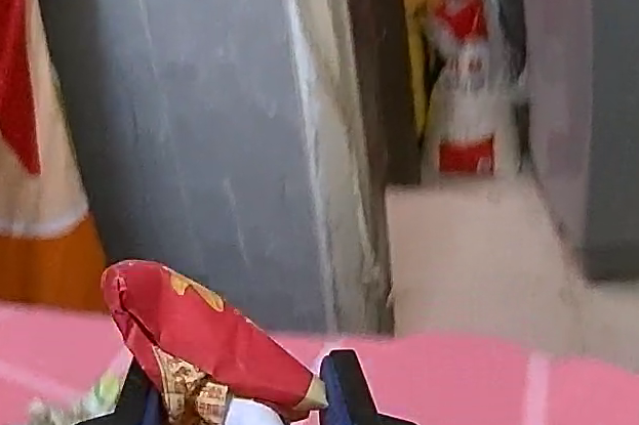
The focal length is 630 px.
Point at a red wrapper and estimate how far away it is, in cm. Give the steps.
Location: (159, 308)
Endpoints: (103, 277), (290, 420)
Size in the image = √((290 - 103)² + (420 - 277)²) = 235 px
Actual size ≈ 4.0 cm
Depth = focal length · actual size / size in the image = 630 · 4.0 / 235 = 10.7 cm
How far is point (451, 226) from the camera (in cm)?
126.4
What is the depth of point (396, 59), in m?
1.35
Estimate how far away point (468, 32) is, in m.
1.31
